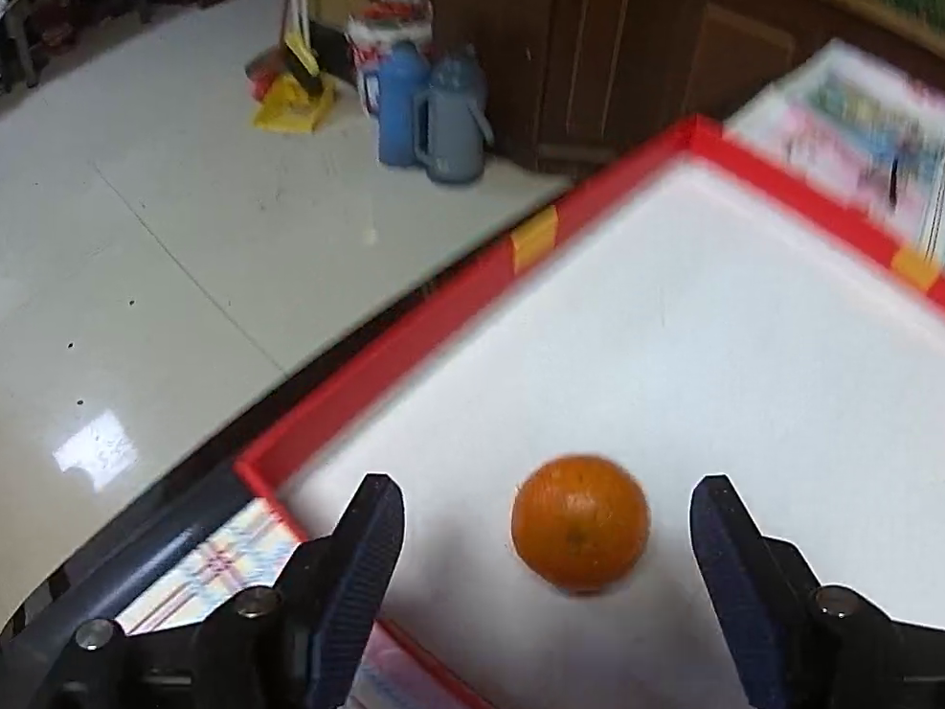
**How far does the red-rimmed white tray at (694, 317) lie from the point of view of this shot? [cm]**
22 cm

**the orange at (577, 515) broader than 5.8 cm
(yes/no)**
no

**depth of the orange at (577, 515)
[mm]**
134 mm

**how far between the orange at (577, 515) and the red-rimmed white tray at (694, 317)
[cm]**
11 cm

